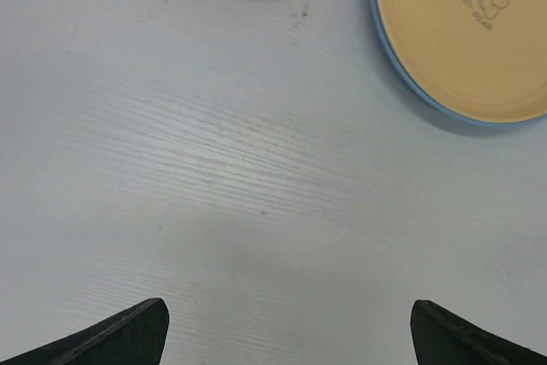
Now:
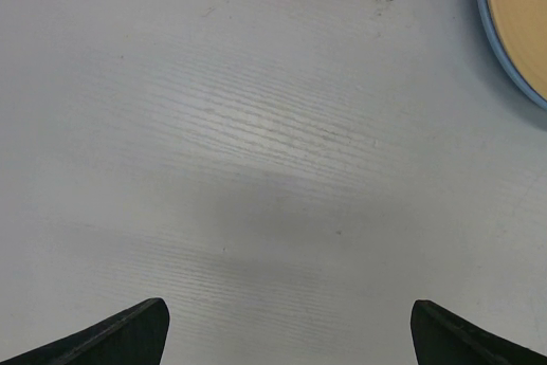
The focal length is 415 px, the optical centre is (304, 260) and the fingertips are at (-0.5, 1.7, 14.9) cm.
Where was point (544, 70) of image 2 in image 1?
[438, 80]
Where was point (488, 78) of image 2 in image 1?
[394, 86]
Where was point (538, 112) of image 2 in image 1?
[437, 115]
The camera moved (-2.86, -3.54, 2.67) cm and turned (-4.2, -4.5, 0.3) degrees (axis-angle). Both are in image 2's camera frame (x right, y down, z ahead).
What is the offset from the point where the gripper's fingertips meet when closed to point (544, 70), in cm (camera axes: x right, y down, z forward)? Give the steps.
In image 1: (438, 80)
Lens distortion: small
Corrected for the turn = (438, 80) rotated by (4.2, 4.5, -0.3) degrees = (480, 36)
Parallax in x = 480 - 544 = -64 px
Pixels from centre = 480 - 304 = 176 px
Depth = (focal length * move right - pixels from centre * move ahead) / parallax = (415 * (-2.86) - 176 * 2.67) / (-64) = (-1186.9 - 469.92) / (-64) = -1656.82 / (-64) = 25.9 cm
Right of the camera: about 15.2 cm
Down from the camera: about -12.1 cm
Offset = (right, down, depth) - fingertips = (15.2, -12.1, 25.9) - (-0.5, 1.7, 14.9) = (15.7, -13.8, 11.0) cm
Between the fingers? no
